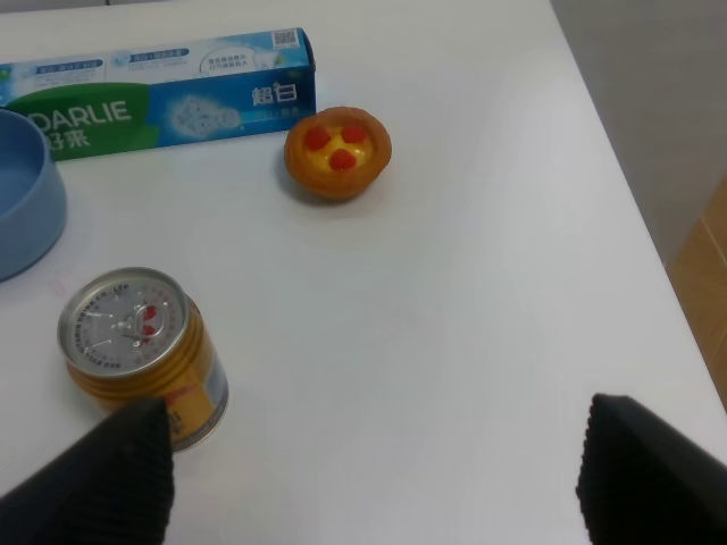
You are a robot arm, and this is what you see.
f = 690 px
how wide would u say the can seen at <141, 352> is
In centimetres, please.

6.3 cm.

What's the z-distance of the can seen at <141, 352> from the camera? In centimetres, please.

31.9 cm.

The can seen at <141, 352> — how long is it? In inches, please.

3.9 in.

